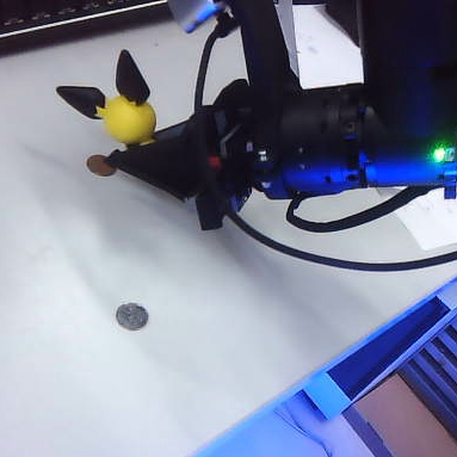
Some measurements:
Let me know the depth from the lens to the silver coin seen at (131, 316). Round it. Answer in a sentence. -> The camera depth at the silver coin seen at (131, 316) is 12 inches.
